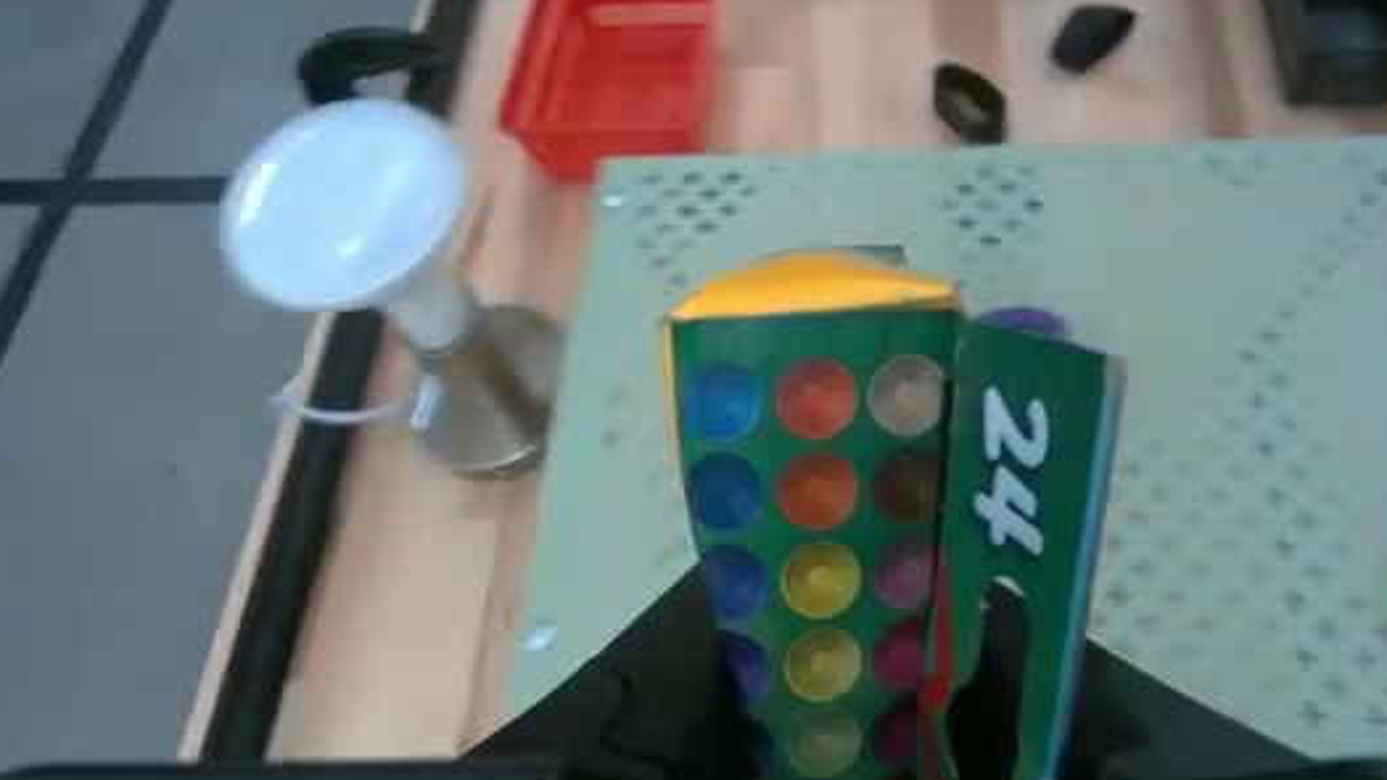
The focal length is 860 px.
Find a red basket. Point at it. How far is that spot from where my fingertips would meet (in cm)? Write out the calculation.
Where the fingertips would meet: at (832, 586), depth ≈ 11.0 cm
Red basket: at (608, 88), depth ≈ 54.5 cm
Ahead = object depth - fingertip depth = 54.5 - 11.0 = 43.5 cm
Right of the fingertips ≈ -10.2 cm
Down from the fingertips ≈ -24.2 cm
Distance = √(ahead² + right² + down²) = √(43.5² + (-10.2)² + (-24.2)²) = 50.8 cm
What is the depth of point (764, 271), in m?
0.077
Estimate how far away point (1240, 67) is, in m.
0.497
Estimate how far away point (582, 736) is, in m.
0.061
